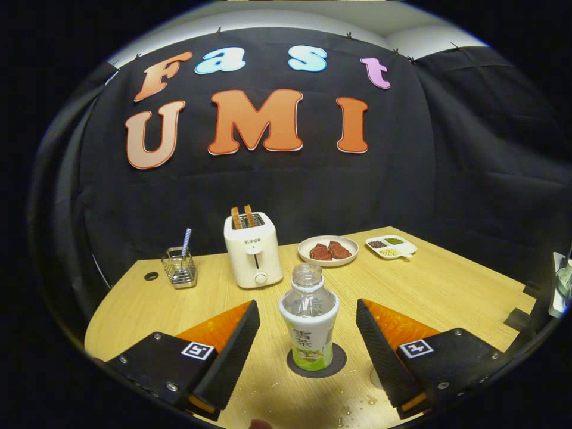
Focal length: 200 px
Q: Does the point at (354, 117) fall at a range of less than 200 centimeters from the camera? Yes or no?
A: Yes.
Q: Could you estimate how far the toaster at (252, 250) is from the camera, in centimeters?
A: 39.2 centimeters.
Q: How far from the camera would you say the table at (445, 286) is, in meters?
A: About 0.334 meters.
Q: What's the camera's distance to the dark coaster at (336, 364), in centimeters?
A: Roughly 19.9 centimeters from the viewpoint.
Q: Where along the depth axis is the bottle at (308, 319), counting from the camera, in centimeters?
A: I'd say 13.9 centimeters.
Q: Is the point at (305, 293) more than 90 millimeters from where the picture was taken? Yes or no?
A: Yes.
